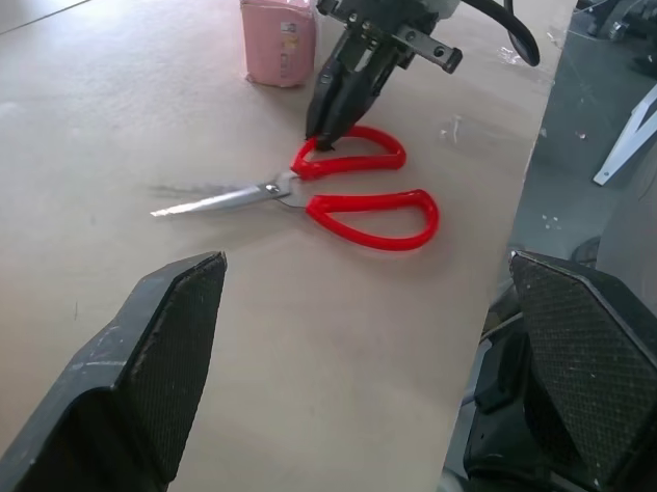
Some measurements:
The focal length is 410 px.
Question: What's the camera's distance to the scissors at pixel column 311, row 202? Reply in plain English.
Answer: Along the camera's viewing axis, the scissors at pixel column 311, row 202 is 23.4 cm out.

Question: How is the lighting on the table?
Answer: The table is brightly lit, with a pale glare toward the upper left.

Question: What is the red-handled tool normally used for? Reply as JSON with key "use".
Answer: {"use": "cutting"}

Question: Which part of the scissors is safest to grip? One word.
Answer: Handles

